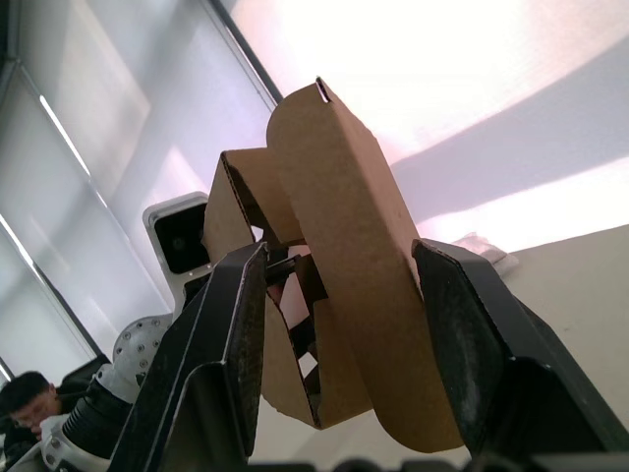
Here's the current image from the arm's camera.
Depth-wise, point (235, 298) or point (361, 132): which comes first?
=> point (235, 298)
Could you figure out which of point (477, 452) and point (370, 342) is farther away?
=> point (370, 342)
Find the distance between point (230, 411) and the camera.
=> roughly 6.4 centimetres
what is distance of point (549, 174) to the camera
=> roughly 73.6 centimetres
